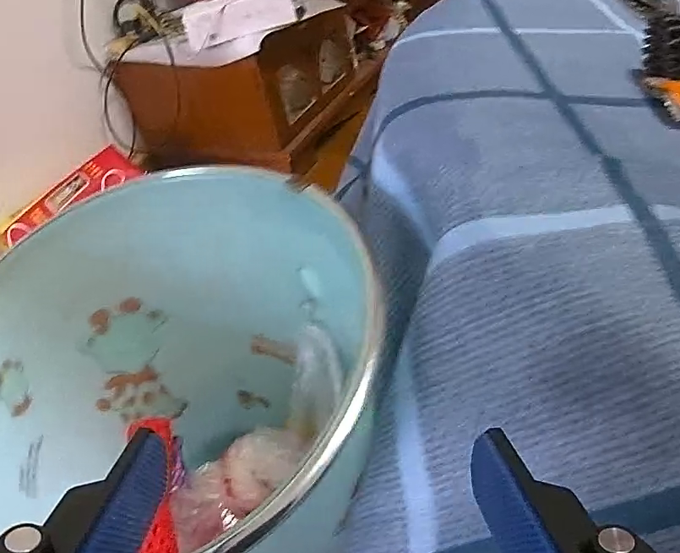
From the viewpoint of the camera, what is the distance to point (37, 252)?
25.5 cm

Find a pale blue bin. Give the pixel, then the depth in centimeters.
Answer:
[46, 340], 27.1 centimeters

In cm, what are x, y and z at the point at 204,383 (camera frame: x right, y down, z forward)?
(-9.8, 7.7, 36.6)

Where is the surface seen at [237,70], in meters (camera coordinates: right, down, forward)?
(-0.227, -0.469, 1.103)

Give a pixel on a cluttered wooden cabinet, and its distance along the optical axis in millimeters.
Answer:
(235, 84), 1137 millimeters

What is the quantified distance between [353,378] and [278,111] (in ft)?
3.72

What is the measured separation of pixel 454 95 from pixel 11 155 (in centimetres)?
118.2

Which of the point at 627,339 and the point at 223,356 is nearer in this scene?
the point at 627,339

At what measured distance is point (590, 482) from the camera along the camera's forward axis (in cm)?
12.0

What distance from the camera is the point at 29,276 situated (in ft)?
0.83

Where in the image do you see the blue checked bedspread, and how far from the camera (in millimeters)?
(612, 298), 145 millimeters

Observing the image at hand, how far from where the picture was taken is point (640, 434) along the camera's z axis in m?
0.12

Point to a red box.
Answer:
(63,195)

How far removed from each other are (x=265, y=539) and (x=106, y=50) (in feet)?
4.68

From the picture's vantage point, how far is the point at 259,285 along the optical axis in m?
0.30

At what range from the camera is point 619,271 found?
0.499 feet

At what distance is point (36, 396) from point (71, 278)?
7.4 centimetres

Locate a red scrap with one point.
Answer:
(157, 540)

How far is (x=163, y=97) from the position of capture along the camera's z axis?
124.8cm

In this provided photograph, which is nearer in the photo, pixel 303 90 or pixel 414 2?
pixel 303 90

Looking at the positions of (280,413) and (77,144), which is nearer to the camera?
(280,413)

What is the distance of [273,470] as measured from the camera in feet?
0.89
